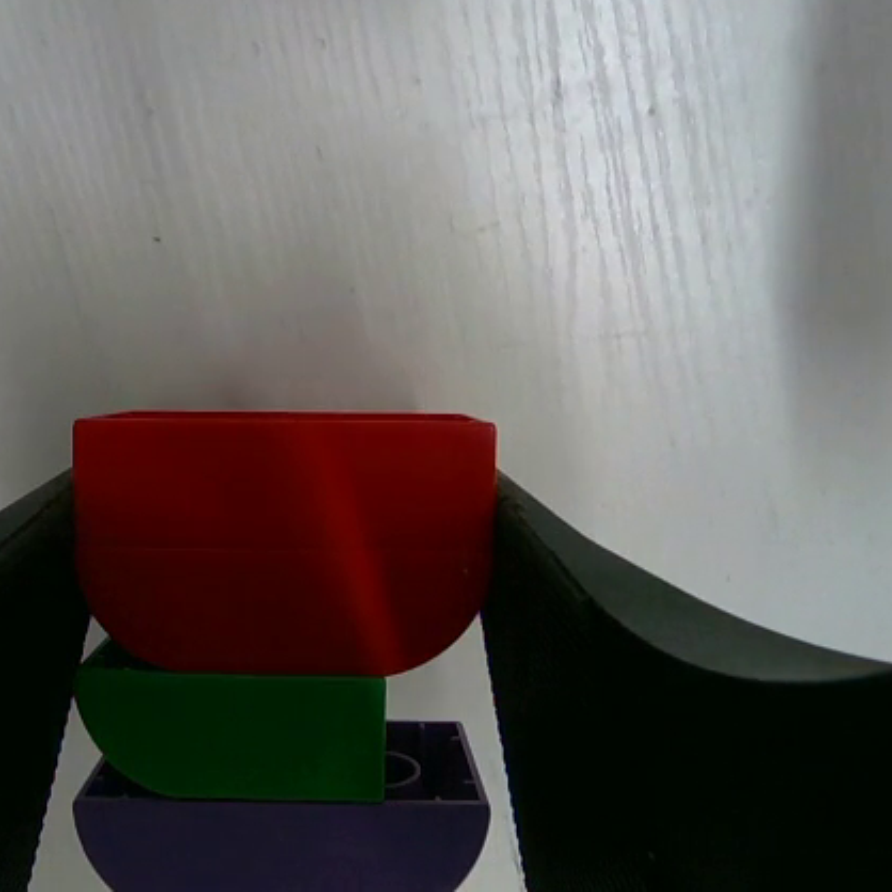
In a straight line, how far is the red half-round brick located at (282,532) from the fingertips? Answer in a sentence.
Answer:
The straight-line distance between the gripper tips and the red half-round brick located at (282,532) is 0.028 metres.
